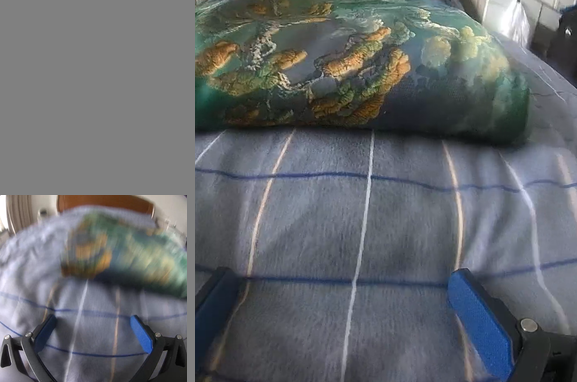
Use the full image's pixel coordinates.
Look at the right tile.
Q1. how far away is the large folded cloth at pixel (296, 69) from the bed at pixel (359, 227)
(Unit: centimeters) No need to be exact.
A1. 9cm

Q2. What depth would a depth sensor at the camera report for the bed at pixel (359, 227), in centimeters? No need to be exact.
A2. 11cm

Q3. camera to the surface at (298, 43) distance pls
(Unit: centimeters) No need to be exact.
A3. 13cm

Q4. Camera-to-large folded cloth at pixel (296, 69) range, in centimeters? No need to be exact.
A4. 13cm

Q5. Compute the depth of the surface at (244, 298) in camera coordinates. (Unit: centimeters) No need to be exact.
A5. 8cm

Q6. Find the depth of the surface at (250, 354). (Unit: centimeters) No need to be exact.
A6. 7cm

